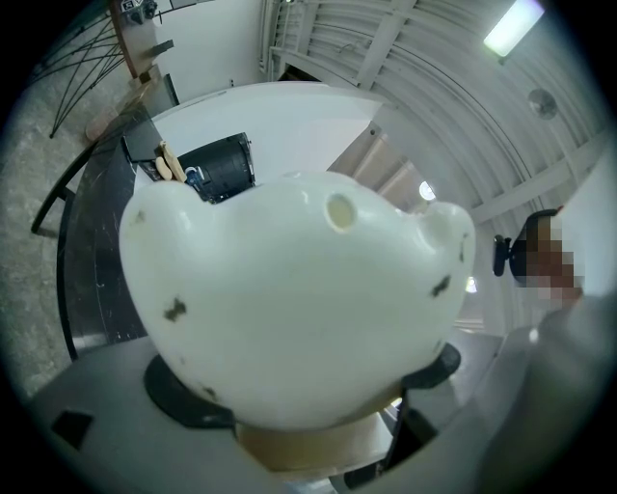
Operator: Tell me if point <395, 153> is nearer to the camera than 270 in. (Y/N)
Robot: Y.
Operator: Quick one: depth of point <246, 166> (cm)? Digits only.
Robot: 139.9
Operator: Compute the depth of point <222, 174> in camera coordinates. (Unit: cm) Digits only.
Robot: 129.9
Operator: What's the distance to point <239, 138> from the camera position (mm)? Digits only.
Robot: 1139
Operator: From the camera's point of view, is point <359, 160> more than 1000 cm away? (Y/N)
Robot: N.
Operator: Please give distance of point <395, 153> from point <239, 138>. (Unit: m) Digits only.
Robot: 5.539
